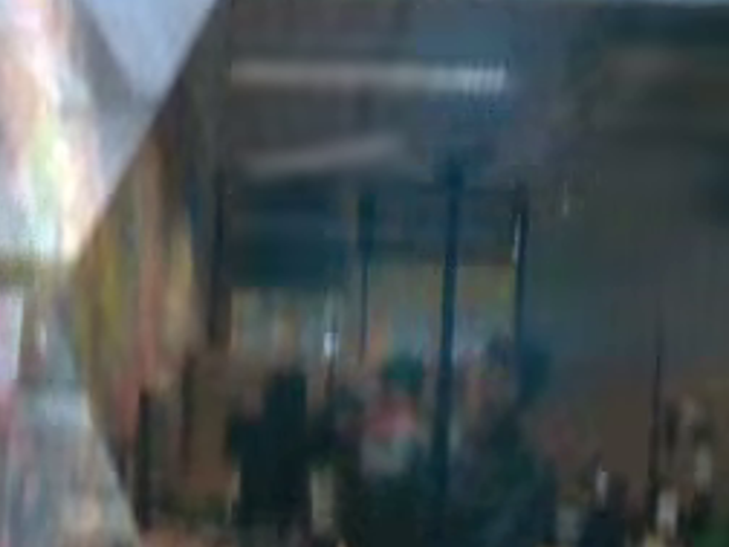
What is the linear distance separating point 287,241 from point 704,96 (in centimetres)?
27.3

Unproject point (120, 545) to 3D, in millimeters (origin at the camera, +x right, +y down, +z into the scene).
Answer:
(-151, 168, 559)

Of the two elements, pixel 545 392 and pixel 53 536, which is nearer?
pixel 53 536

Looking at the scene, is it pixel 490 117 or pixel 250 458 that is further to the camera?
pixel 490 117

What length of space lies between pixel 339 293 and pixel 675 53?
0.839 feet

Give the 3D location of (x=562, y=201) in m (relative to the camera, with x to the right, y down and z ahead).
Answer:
(0.120, -0.044, 0.609)

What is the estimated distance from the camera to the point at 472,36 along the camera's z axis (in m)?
0.614

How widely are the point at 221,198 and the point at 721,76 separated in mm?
319

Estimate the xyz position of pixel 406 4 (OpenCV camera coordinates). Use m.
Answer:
(0.024, -0.168, 0.613)

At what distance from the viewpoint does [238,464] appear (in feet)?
1.877

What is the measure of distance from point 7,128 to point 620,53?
387mm

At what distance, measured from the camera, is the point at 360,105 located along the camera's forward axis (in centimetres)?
60.4

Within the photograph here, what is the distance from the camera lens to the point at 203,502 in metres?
0.567

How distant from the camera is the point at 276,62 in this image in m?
0.602

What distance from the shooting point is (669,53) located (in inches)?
24.52

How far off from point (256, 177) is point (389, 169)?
8.3 cm

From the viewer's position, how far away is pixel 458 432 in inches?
23.12

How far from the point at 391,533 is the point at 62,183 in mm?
300

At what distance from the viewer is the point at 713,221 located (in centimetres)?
61.5

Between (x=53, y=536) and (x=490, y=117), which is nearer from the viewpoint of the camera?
(x=53, y=536)

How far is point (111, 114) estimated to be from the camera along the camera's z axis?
589 mm
